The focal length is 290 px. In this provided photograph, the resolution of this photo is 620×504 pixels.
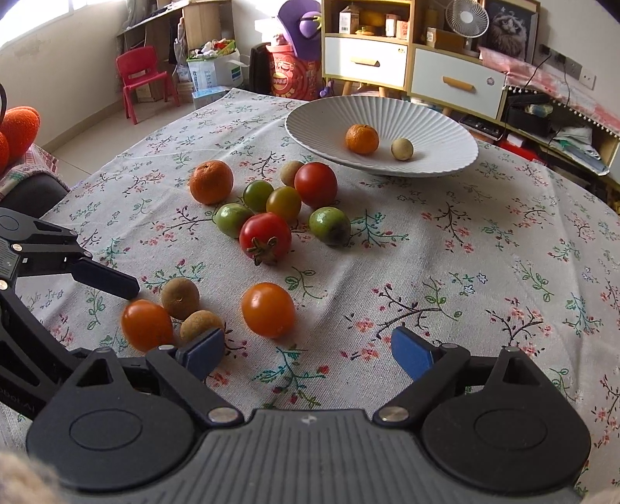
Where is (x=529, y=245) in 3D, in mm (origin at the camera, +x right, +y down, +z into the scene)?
(201, -17, 204)

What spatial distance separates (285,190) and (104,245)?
0.589ft

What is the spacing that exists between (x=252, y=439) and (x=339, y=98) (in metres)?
0.383

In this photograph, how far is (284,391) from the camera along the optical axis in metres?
0.141

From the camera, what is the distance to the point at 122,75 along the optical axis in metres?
1.313

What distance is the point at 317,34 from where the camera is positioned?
97.8 cm

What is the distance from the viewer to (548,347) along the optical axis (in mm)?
138

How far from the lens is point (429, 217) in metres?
0.225

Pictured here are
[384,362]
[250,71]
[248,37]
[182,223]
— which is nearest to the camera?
[384,362]

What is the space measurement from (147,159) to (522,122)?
115.0cm

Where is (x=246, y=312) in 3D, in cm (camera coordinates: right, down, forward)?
(-3.4, 2.7, 15.6)

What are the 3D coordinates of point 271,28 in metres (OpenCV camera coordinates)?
(-0.207, -1.328, 1.220)

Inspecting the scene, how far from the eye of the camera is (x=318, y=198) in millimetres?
226

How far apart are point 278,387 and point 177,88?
2.034 metres

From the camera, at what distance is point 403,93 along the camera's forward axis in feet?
3.411

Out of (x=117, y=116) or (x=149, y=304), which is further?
(x=117, y=116)

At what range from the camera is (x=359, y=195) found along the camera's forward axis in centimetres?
24.7

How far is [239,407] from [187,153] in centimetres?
31.0

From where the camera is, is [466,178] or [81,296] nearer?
[81,296]

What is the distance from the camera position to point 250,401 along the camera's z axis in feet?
0.453

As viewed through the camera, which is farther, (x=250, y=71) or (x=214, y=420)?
(x=250, y=71)

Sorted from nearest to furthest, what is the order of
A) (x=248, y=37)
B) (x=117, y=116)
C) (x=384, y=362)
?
(x=384, y=362) < (x=248, y=37) < (x=117, y=116)

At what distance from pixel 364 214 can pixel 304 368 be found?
13.6 cm
